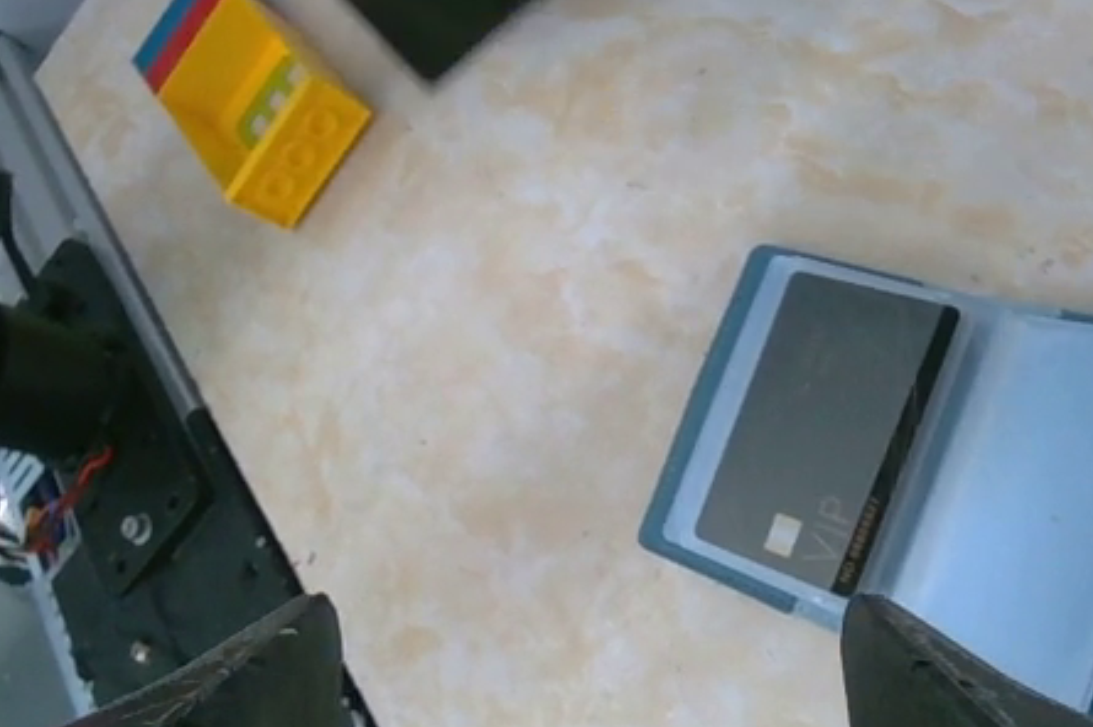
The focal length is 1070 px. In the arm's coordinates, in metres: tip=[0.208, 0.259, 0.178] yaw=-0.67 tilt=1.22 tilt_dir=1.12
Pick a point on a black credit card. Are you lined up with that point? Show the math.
Black credit card: at (860, 340)
Where the gripper would land if lowered straight down: (911, 701)
Gap right in the picture: about -0.002 m
Gap up in the picture: about 0.101 m
Picture right, in the arm's axes = (cos(yaw), sin(yaw)) = (cos(-0.67), sin(-0.67)) = (0.784, -0.621)
Picture up, in the arm's axes = (-sin(yaw), cos(yaw)) = (0.621, 0.784)
Move = gap right * picture right + gap up * picture up = -0.002 * (0.784, -0.621) + 0.101 * (0.621, 0.784) = (0.061, 0.080) m
Goal = tip + move = (0.208, 0.259) + (0.061, 0.080) = (0.269, 0.339) m
Distance to move = sqrt(0.061^2 + 0.080^2) = 0.101 m
Lined up (within 0.02 m)? 0.101 >= 0.02, so no
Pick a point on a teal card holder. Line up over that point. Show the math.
Teal card holder: at (968, 453)
Where the gripper would land if lowered straight down: (911, 701)
Gap right in the picture: about 0.024 m
Gap up in the picture: about 0.063 m
Picture right, in the arm's axes = (cos(yaw), sin(yaw)) = (cos(-0.67), sin(-0.67)) = (0.784, -0.621)
Picture up, in the arm's axes = (-sin(yaw), cos(yaw)) = (0.621, 0.784)
Move = gap right * picture right + gap up * picture up = 0.024 * (0.784, -0.621) + 0.063 * (0.621, 0.784) = (0.058, 0.034) m
Goal = tip + move = (0.208, 0.259) + (0.058, 0.034) = (0.266, 0.293) m
Distance to move = sqrt(0.058^2 + 0.034^2) = 0.067 m
Lined up already (within 0.02 m)? 0.067 >= 0.02, so no
